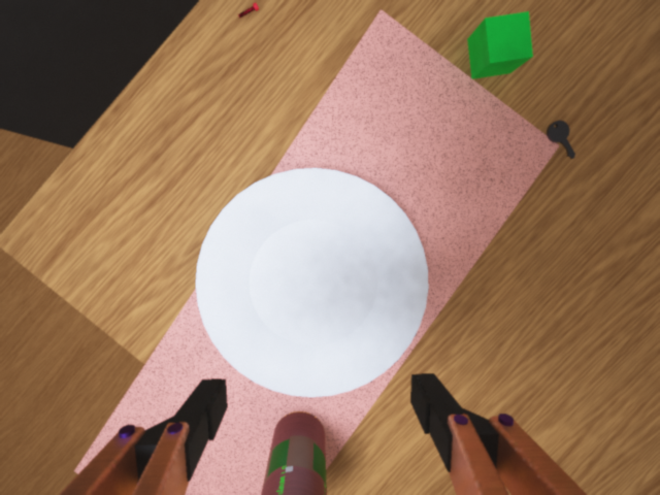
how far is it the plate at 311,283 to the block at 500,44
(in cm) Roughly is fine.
27 centimetres
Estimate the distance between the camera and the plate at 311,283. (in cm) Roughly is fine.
33 centimetres
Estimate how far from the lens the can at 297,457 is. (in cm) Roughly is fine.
28 centimetres
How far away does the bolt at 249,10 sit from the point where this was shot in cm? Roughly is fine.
30 centimetres
